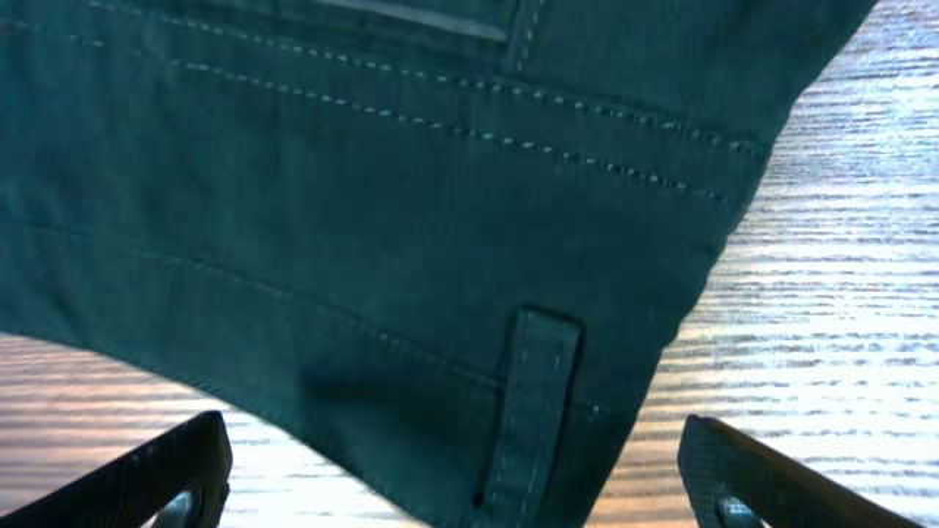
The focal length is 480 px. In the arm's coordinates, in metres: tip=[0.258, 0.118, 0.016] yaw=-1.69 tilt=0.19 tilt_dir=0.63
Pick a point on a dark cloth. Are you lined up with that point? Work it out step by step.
Dark cloth: at (373, 217)
Going straight down, the gripper lands at: (477, 374)
Gap right in the picture ≈ -0.023 m
Gap up in the picture ≈ 0.040 m
Picture right, in the arm's axes = (cos(yaw), sin(yaw)) = (cos(-1.69), sin(-1.69)) = (-0.119, -0.993)
Picture up, in the arm's axes = (-sin(yaw), cos(yaw)) = (0.993, -0.119)
Move = gap right * picture right + gap up * picture up = -0.023 * (-0.119, -0.993) + 0.040 * (0.993, -0.119) = (0.042, 0.018) m
Target = tip + move = (0.258, 0.118) + (0.042, 0.018) = (0.300, 0.136) m
Distance to move = sqrt(0.042^2 + 0.018^2) = 0.046 m
Lined up (within 0.02 m)? 0.046 >= 0.02, so no
